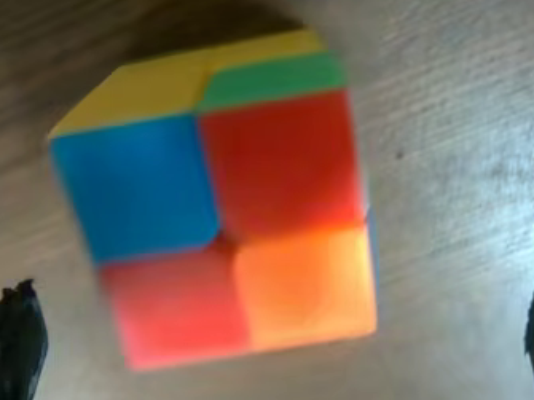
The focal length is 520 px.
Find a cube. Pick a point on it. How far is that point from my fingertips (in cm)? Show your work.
Where the fingertips would meet: at (271, 320), depth ≈ 9.5 cm
Cube: at (204, 156), depth ≈ 8.5 cm
Ahead = object depth − fingertip depth = 8.5 − 9.5 = -1.0 cm
Right of the fingertips ≈ -1.1 cm
Down from the fingertips ≈ -3.0 cm
Total distance = √(ahead² + right² + down²) = √((-1.0)² + (-1.1)² + (-3.0)²) = 3.3 cm
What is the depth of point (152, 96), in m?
0.097
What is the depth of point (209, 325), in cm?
9.6
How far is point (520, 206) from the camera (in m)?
0.149
